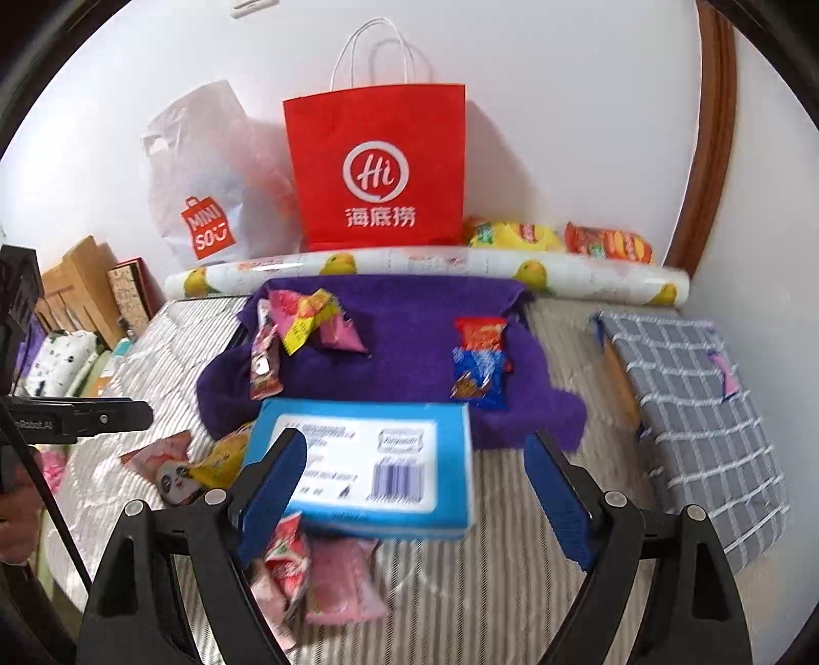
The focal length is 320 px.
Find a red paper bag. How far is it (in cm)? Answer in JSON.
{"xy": [379, 169], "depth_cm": 34.7}
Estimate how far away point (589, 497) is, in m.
0.068
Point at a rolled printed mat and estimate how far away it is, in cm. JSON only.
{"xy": [425, 265], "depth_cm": 38.4}
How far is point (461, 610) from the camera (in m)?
0.161
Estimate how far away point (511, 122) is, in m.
0.381
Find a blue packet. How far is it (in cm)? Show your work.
Pixel: (477, 375)
Opposite edges: (454, 378), (501, 379)
Span in pixels = √((501 − 454)² + (379 − 378)²) = 47 px
True span ≈ 4.4 cm
Distance from the camera = focal length × true span ÷ span in pixels = 320 × 4.4 ÷ 47 = 30.0 cm
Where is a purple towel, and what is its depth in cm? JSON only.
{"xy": [410, 353], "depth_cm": 33.4}
